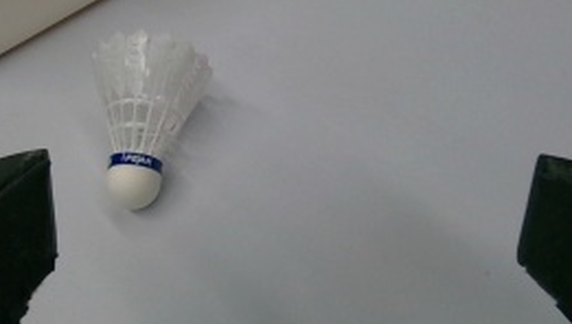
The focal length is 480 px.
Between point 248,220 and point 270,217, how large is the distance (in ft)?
0.03

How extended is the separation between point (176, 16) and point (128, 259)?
0.599 ft

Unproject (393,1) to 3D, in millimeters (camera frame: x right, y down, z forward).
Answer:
(70, -106, 314)

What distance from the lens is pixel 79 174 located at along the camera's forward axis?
24.1cm

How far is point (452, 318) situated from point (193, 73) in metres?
0.15

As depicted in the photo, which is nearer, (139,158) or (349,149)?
(139,158)

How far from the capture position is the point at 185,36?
30.7 centimetres

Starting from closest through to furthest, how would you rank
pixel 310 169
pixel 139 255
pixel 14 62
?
1. pixel 139 255
2. pixel 310 169
3. pixel 14 62

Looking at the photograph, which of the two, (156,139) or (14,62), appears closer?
(156,139)

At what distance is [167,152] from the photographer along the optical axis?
248 mm

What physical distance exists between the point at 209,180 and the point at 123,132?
48mm

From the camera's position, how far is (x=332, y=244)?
8.28 inches

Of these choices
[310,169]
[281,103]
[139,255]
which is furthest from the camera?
[281,103]

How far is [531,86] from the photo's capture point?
260 mm

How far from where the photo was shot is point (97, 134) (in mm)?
258

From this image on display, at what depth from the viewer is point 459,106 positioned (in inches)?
10.04

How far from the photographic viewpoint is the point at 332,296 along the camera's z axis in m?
0.20

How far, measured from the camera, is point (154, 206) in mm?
227

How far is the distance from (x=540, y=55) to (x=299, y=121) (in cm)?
14.0

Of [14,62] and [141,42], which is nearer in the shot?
[141,42]

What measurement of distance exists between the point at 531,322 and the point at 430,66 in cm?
14.3

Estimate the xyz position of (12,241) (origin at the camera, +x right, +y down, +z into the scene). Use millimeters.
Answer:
(-36, 11, 61)

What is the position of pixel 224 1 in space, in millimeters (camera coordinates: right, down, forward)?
(-44, -114, 328)
